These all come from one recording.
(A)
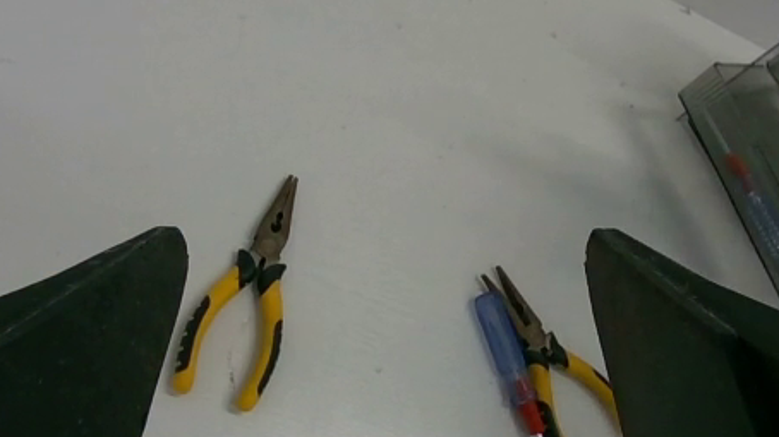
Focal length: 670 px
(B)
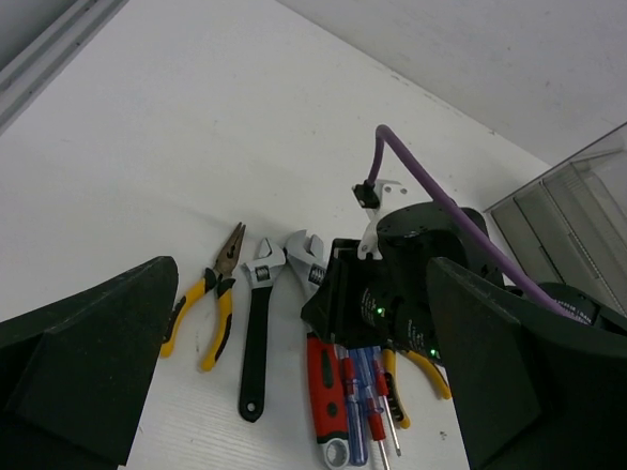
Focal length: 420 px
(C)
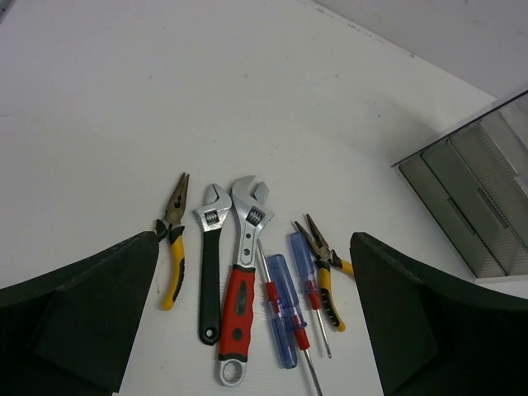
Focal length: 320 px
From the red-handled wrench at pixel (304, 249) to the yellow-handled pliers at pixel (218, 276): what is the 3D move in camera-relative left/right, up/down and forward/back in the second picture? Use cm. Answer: Left by 8.6 cm, then down by 2.3 cm, then back by 5.5 cm.
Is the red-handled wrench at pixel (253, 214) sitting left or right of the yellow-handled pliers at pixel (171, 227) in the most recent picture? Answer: Right.
